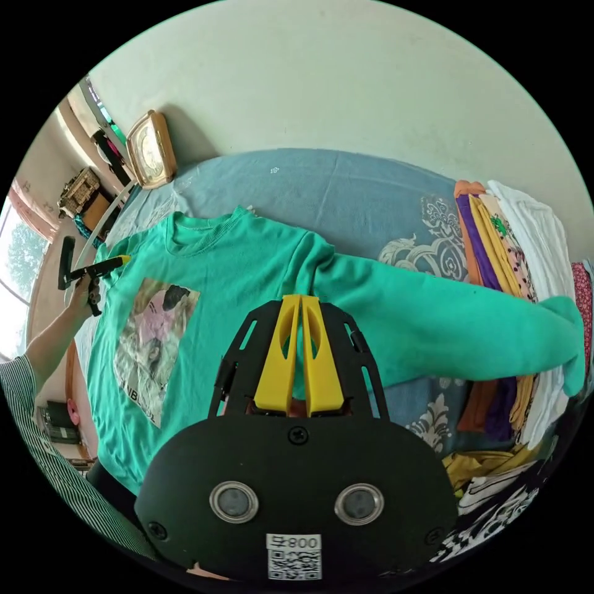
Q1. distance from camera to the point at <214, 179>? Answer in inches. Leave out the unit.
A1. 15.9

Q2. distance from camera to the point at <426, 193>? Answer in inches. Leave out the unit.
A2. 10.1

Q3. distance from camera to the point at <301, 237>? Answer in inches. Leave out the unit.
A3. 9.5

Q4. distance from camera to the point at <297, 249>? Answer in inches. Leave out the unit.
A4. 9.2

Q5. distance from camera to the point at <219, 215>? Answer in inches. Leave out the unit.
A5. 13.1

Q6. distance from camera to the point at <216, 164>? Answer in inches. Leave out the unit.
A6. 17.6

